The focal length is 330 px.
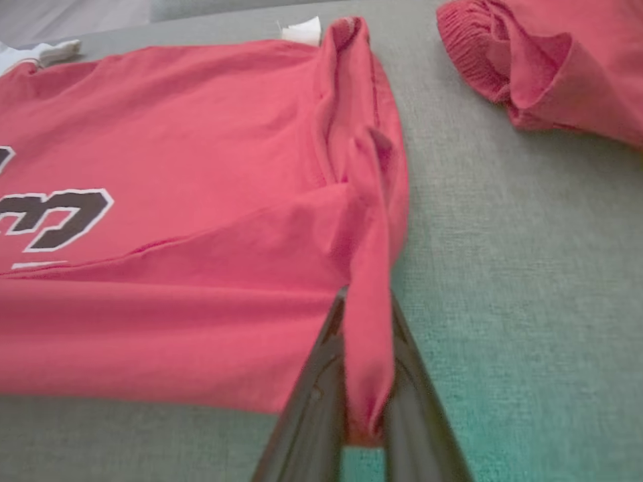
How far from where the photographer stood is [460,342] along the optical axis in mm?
121

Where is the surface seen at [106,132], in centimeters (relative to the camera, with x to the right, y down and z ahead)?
(-12.9, -6.5, 21.8)

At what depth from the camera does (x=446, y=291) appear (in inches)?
5.22

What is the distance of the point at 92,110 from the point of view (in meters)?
0.225

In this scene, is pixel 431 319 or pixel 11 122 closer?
pixel 431 319

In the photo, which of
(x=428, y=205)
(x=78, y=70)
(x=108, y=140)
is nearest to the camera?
(x=428, y=205)

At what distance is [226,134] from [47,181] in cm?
10.1

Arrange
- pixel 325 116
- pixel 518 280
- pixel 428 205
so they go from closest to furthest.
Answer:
pixel 518 280 < pixel 428 205 < pixel 325 116

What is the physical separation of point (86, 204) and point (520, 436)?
22.2 cm

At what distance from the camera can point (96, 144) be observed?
0.696ft

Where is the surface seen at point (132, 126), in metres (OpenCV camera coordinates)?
(-0.114, -0.069, 0.218)

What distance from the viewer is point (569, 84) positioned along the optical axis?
13.7cm

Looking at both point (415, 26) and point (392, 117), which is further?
point (415, 26)

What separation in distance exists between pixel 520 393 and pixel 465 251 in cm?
6.2

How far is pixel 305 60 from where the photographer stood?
9.29 inches

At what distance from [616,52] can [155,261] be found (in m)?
0.243

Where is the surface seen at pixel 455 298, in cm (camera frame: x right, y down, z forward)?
(5.6, 2.4, 13.1)

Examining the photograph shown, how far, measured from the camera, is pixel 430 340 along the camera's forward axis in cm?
12.3

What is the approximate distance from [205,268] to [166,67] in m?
0.173

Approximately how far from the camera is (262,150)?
19.0 centimetres

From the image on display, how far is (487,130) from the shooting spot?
0.184 meters

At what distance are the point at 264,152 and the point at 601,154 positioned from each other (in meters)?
0.183

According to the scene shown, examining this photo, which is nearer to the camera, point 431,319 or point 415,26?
point 431,319
